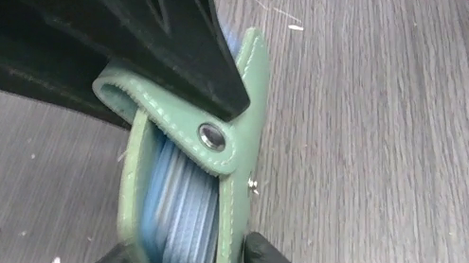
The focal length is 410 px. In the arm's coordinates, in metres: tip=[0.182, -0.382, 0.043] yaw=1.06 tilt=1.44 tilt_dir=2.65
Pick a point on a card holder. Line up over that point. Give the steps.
Card holder: at (183, 201)
Where the gripper would land: (197, 237)
Error right in the picture ≈ 0.003 m
Error up in the picture ≈ -0.007 m, ignoring height (the point only appears above the landing spot because of the viewpoint)
Picture right, in the arm's axes = (cos(yaw), sin(yaw)) = (cos(1.06), sin(1.06)) = (0.489, 0.872)
Picture up, in the arm's axes = (-sin(yaw), cos(yaw)) = (-0.872, 0.489)
Move = error right × picture right + error up × picture up = 0.003 × (0.489, 0.872) + (-0.007) × (-0.872, 0.489) = (0.008, -0.001) m
New position = tip + move = (0.182, -0.382) + (0.008, -0.001) = (0.190, -0.383) m
Distance to move = √(0.008² + (-0.001)²) = 0.008 m
Lined up to begin with (within 0.02 m)? 0.008 < 0.02, so yes
